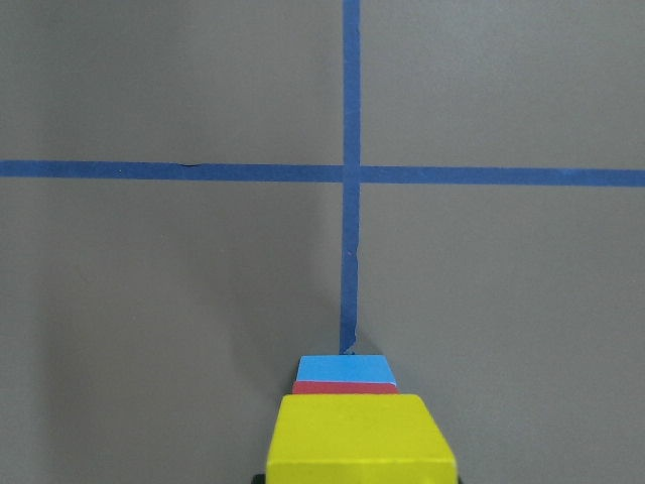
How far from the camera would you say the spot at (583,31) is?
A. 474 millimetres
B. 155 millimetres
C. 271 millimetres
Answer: C
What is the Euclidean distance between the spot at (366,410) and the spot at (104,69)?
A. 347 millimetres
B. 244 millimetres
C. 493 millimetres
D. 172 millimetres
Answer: B
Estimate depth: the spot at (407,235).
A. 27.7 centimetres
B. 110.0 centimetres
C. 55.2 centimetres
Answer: A
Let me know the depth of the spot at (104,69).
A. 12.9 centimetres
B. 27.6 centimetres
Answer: B
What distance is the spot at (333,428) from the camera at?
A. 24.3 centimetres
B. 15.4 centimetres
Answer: B
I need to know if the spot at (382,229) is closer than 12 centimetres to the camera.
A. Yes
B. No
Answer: B
